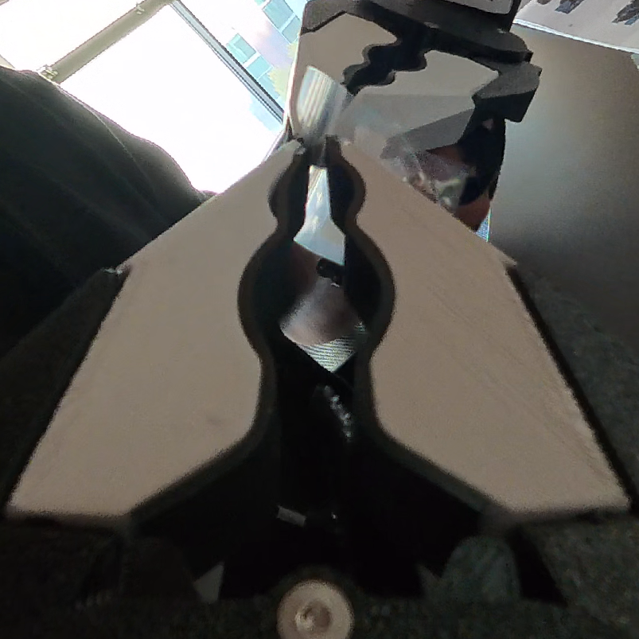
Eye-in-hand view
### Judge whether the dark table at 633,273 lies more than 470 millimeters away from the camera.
No

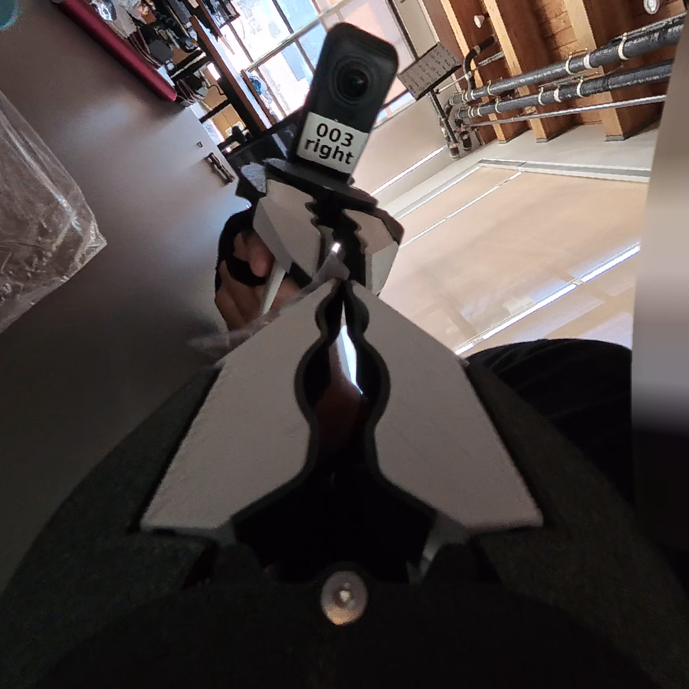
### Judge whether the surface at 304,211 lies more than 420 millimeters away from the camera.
No

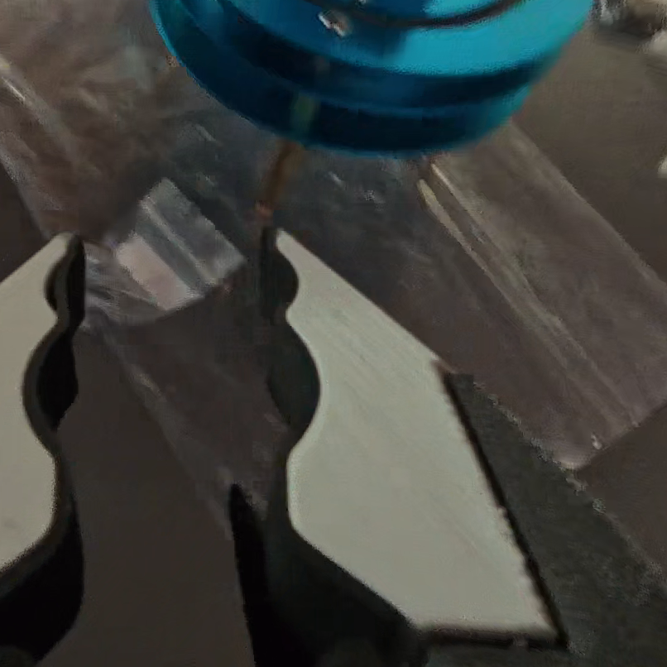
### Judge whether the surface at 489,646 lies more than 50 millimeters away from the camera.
Yes

